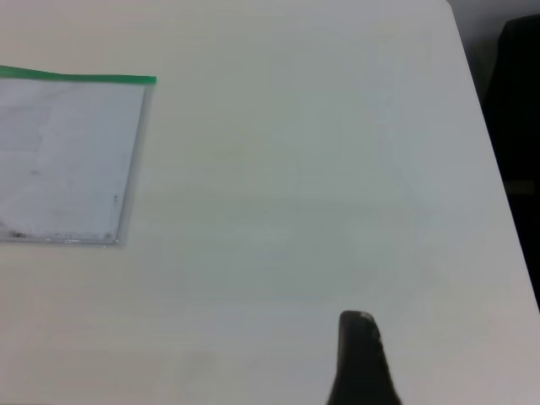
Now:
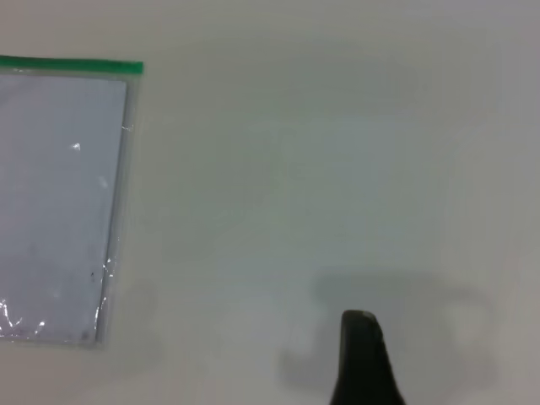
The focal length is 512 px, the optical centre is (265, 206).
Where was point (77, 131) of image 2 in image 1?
[108, 113]
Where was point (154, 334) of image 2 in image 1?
[161, 234]
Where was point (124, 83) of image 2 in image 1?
[143, 88]
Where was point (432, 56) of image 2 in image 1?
[352, 74]
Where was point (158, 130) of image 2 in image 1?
[166, 112]
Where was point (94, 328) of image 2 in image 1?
[115, 232]
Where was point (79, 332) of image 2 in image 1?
[103, 234]
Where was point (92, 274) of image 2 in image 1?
[114, 197]
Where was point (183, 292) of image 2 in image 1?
[183, 207]
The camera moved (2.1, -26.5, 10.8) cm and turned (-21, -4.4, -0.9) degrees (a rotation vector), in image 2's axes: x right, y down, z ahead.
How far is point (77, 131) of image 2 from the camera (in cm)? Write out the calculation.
In image 1: (108, 113)
Lens distortion: small
With the camera's turn undone = (108, 113) rotated by (21, 4.4, 0.9) degrees = (134, -103)
Parallax in y = -103 - 131 = -234 px
Pixels from centre = -103 - 206 = -309 px
Depth = (focal length × move down - pixels from centre × move ahead) / parallax = (512 × (-26.5) - (-309) × 10.8) / (-234) = (-13568 - (-3337.2)) / (-234) = -10230.8 / (-234) = 43.7 cm
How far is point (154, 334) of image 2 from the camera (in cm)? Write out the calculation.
In image 1: (161, 234)
Lens distortion: small
With the camera's turn undone = (161, 234) rotated by (21, 4.4, 0.9) degrees = (199, 40)
Parallax in y = 40 - 334 = -294 px
Pixels from centre = 40 - 206 = -166 px
Depth = (focal length × move down - pixels from centre × move ahead) / parallax = (512 × (-26.5) - (-166) × 10.8) / (-294) = (-13568 - (-1792.8)) / (-294) = -11775.2 / (-294) = 40.1 cm
